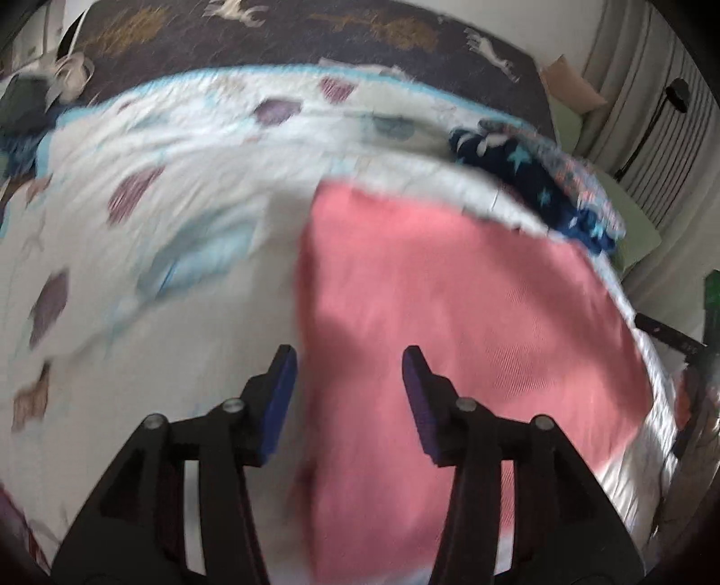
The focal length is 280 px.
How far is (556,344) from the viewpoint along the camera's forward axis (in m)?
0.16

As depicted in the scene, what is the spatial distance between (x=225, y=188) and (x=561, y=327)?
0.31 metres

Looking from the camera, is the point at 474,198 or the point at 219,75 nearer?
the point at 474,198

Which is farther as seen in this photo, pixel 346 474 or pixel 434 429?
pixel 346 474

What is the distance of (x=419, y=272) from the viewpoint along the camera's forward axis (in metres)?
0.18

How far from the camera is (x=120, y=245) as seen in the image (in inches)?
7.74

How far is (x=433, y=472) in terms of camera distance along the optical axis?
107 mm

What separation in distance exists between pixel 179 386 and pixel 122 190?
285 millimetres

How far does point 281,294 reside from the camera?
0.521 feet

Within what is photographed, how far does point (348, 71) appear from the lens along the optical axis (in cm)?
51.9

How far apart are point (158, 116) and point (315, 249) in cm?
54.6

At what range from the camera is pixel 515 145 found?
0.33 metres

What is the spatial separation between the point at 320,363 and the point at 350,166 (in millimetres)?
211

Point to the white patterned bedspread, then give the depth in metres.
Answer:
(158, 216), 0.211 metres

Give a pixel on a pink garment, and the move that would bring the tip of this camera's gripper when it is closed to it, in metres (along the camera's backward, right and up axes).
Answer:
[450, 315], offset (-0.032, 0.063, 0.016)

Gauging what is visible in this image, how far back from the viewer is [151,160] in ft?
0.89

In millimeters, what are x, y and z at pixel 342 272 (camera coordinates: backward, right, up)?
(-161, -4, 8)

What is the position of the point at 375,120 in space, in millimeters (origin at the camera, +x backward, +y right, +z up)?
(-487, 52, 334)

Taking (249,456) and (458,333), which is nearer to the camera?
(249,456)
